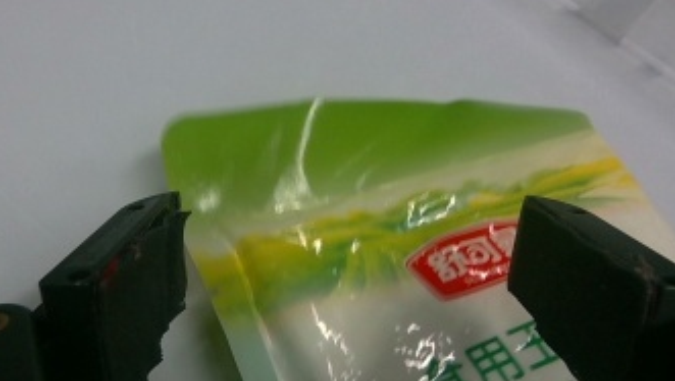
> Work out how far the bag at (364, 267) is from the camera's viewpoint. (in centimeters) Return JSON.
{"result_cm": 10.4}
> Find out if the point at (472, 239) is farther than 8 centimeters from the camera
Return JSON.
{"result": true}
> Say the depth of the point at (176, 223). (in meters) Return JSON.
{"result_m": 0.087}
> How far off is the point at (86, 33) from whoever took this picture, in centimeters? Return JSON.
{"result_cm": 15.9}
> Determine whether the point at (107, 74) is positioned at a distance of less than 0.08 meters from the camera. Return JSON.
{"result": false}
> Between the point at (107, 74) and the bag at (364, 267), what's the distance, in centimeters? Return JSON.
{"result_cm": 11.5}
